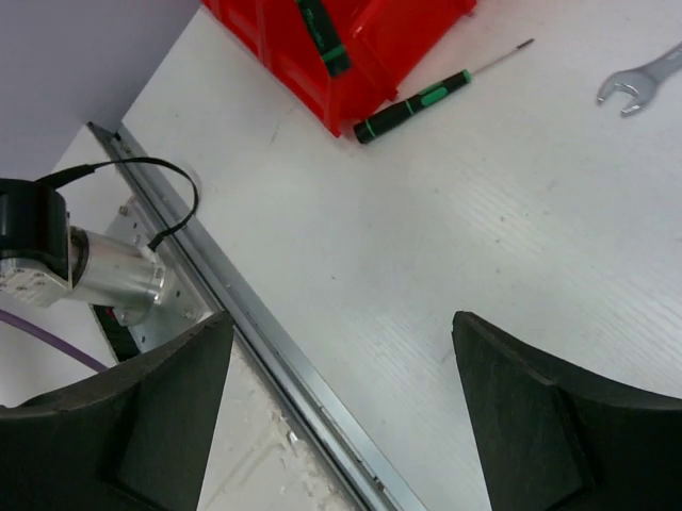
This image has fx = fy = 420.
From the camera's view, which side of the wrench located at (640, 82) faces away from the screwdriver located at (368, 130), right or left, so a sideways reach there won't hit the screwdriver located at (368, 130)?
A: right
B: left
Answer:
A
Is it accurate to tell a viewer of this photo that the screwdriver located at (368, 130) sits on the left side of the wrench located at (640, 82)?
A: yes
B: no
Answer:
A
